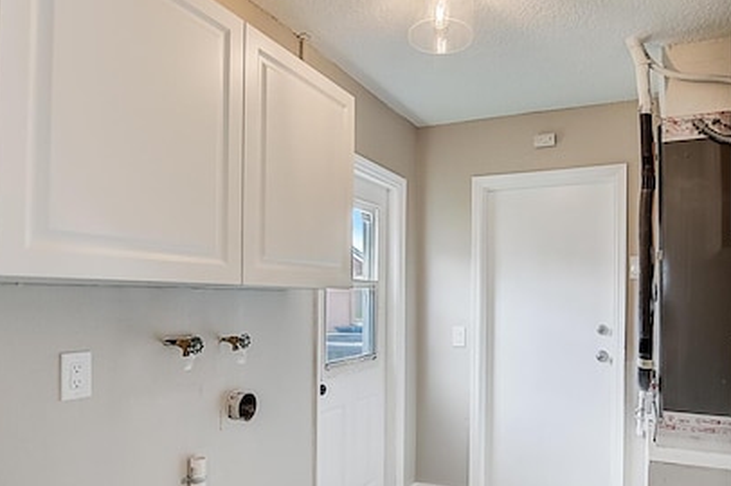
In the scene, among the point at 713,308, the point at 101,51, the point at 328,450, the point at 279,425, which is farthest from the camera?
the point at 328,450

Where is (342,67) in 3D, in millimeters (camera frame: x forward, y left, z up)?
(2679, 91, 826)

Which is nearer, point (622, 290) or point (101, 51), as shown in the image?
point (101, 51)

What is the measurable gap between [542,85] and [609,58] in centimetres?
38

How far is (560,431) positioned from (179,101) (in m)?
2.63

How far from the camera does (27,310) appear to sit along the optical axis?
1.39 m

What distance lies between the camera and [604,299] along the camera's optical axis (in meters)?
2.85

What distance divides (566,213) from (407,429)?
5.27 feet

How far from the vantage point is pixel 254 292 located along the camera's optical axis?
6.75 feet

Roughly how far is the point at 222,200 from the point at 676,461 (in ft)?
5.78

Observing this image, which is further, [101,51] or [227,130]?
[227,130]

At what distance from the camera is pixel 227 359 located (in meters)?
1.93

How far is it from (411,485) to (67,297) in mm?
2435

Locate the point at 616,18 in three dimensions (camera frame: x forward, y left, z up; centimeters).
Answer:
(209, -98, 87)

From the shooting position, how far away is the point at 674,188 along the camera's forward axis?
1.88 metres

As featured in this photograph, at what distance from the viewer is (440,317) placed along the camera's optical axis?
10.7 feet

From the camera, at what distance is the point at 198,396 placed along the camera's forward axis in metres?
1.81

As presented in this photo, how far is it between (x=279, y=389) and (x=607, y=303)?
1.84 meters

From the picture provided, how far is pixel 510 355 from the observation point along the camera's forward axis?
3.12 meters

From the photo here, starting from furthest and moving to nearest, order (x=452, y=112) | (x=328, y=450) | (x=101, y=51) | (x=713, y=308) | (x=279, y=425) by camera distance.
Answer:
(x=452, y=112)
(x=328, y=450)
(x=279, y=425)
(x=713, y=308)
(x=101, y=51)

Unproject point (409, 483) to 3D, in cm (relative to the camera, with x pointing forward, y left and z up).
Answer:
(318, -28, -150)

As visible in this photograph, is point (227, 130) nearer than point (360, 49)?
Yes

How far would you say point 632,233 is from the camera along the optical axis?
2.77m
